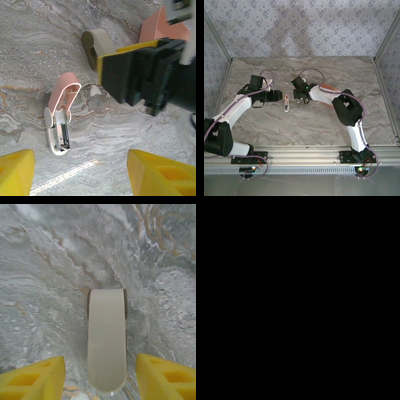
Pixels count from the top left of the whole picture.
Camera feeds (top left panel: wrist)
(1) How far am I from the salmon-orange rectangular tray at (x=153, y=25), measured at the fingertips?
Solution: 29 centimetres.
